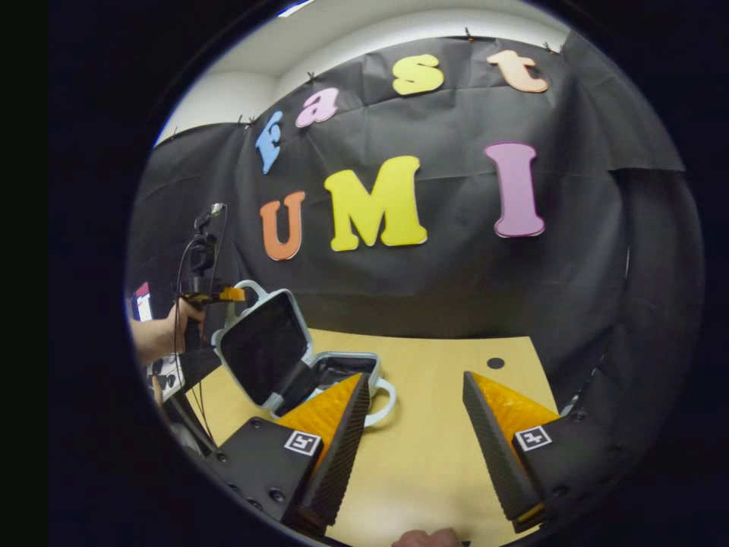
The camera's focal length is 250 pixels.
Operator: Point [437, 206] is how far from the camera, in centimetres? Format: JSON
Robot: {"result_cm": 73.0}
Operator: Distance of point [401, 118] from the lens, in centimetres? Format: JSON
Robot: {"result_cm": 69.9}
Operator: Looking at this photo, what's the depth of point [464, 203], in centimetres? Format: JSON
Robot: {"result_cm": 68.4}
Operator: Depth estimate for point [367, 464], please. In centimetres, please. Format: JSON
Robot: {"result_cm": 37.7}
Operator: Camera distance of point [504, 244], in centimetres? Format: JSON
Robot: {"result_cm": 66.0}
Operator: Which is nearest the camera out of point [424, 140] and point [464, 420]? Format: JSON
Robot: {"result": "point [464, 420]"}
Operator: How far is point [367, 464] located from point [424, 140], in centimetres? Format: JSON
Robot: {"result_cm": 101.3}
